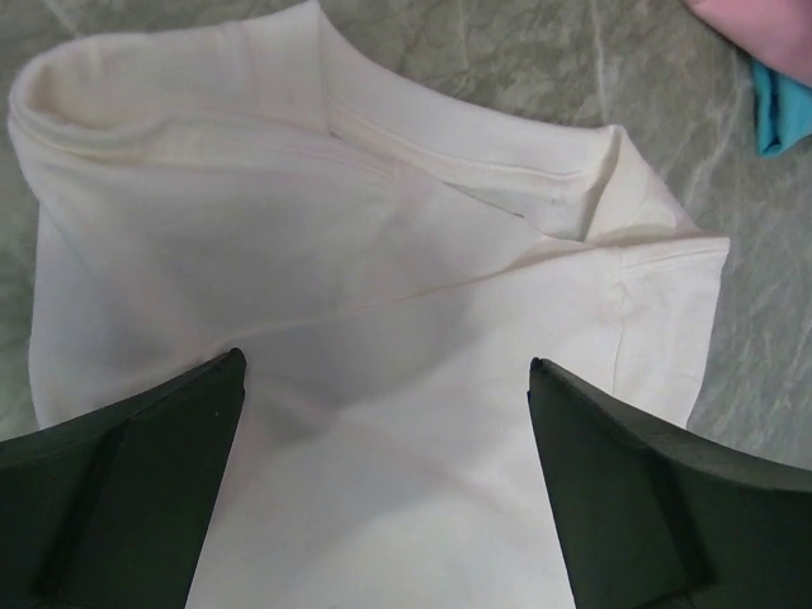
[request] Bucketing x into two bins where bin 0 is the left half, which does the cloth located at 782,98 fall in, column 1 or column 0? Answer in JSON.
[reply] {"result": "column 1"}
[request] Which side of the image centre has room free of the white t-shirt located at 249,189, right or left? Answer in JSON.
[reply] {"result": "right"}
